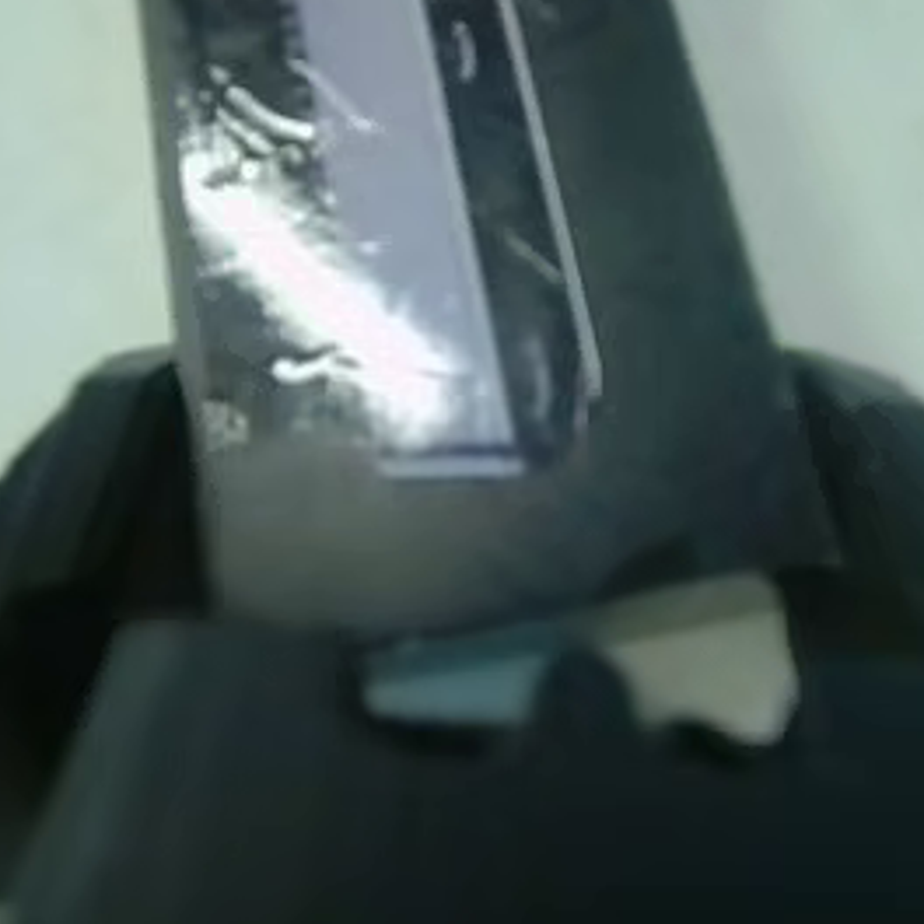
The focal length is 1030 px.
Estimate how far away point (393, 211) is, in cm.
9.7
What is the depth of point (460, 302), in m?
0.094
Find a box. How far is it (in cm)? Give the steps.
Location: (477, 362)
Edge pixels: (164, 198), (693, 98)
Apparent size = √((693 - 164)² + (198 - 98)²) = 538 px
True size ≈ 5.2 cm
Distance = focal length × true size / apparent size = 1030 × 5.2 / 538 = 10.0 cm
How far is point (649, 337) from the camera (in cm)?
9.3
